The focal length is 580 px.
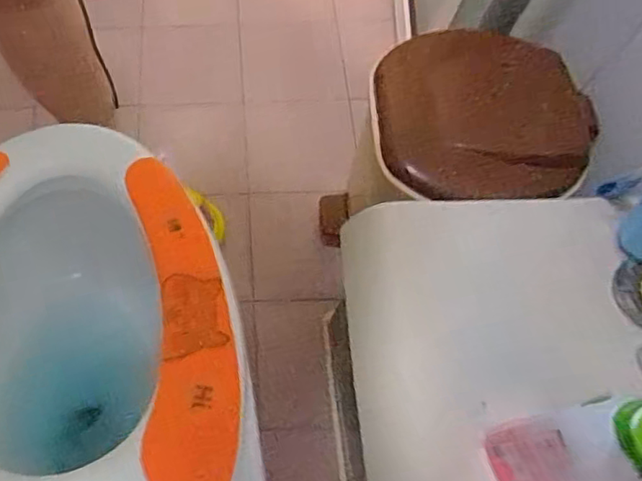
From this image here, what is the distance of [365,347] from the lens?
1.916ft

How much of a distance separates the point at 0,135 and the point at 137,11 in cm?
37.2

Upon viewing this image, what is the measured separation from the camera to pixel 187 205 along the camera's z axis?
540 mm

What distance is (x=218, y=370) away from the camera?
47.1 cm

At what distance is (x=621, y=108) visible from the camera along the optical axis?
34.12 inches

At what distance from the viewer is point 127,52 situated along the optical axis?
1.075 m

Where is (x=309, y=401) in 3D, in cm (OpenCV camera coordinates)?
(-2.3, 24.1, 87.3)

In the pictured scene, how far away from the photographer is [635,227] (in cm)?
65.2

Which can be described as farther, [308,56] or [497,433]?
[308,56]

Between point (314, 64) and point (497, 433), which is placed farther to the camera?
point (314, 64)

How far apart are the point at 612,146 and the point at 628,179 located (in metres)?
0.276

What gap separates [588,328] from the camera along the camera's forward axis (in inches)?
24.59

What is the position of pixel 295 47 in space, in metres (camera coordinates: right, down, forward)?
(-0.062, -0.401, 1.218)

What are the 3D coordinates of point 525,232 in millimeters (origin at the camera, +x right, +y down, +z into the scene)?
(208, -8, 671)

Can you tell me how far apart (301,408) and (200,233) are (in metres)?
0.440

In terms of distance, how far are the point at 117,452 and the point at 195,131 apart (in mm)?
714

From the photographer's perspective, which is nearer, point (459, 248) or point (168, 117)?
point (459, 248)

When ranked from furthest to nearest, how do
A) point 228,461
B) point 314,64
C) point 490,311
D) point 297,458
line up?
point 314,64 → point 297,458 → point 490,311 → point 228,461

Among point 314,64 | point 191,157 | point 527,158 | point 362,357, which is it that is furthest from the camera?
point 314,64

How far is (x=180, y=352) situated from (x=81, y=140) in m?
0.261

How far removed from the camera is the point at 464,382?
1.888ft

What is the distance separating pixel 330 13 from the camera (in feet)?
3.938

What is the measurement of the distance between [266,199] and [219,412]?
22.28 inches
